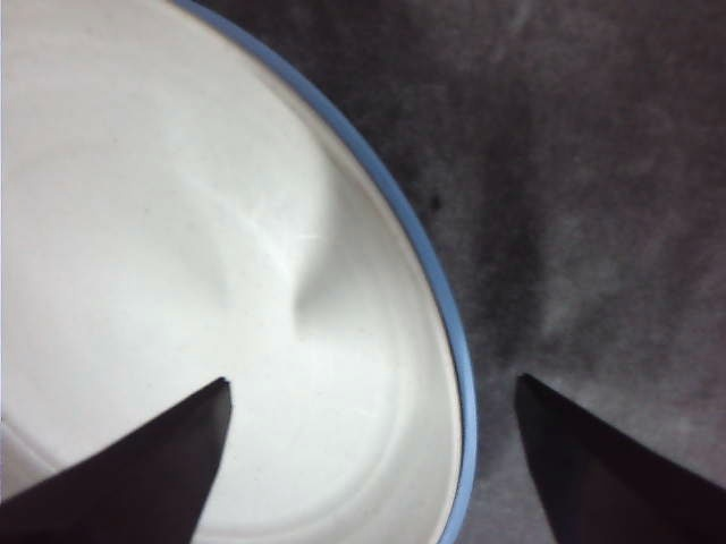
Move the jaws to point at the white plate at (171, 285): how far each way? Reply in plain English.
Shift it 62 mm to the left and 11 mm up.
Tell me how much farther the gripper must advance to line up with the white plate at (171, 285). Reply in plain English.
The white plate at (171, 285) is 40 mm ahead.
